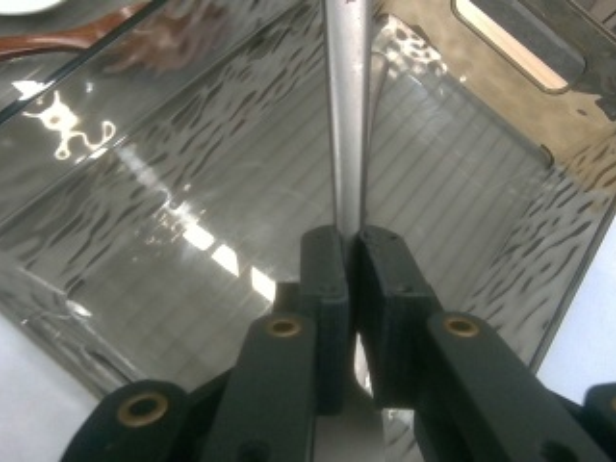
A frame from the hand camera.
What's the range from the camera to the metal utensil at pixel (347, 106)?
It's about 8.3 centimeters away.
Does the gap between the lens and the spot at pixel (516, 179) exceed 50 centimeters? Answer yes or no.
no
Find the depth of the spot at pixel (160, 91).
Looks like 19.0 centimeters.
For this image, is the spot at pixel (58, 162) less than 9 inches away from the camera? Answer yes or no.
yes
